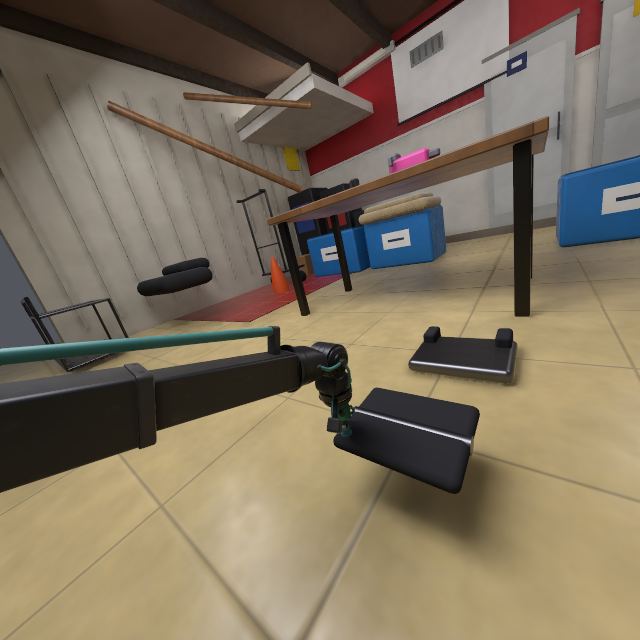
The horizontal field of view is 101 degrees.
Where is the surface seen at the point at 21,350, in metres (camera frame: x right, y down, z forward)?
(-0.268, 0.027, 0.233)

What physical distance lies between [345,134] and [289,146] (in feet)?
3.539

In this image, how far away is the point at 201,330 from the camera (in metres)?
2.544

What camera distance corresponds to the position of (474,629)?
0.374 m

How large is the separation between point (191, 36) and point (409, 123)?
125.05 inches

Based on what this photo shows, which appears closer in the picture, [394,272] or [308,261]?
[394,272]

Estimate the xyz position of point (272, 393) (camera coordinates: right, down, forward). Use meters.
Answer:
(-0.073, 0.113, 0.399)

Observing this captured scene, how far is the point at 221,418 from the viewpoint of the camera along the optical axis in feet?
3.374

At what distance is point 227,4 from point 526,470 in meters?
4.645

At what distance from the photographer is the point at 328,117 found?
4178mm

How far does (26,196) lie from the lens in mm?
2492

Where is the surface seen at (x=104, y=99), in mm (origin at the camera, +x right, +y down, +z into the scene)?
(-2429, -2485, 2931)

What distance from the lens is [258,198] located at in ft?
14.978

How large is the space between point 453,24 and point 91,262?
17.816 feet

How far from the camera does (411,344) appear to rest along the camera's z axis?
4.101 ft

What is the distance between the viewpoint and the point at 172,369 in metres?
0.333

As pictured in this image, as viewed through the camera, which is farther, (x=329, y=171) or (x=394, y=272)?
(x=329, y=171)

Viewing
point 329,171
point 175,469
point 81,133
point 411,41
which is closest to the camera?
point 175,469

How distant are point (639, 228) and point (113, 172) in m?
5.061

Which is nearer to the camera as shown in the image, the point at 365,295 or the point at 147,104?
the point at 365,295

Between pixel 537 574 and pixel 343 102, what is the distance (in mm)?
4949

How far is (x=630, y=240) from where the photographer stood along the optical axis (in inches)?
81.23

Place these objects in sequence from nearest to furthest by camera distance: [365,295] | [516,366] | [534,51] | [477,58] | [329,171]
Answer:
1. [516,366]
2. [365,295]
3. [534,51]
4. [477,58]
5. [329,171]
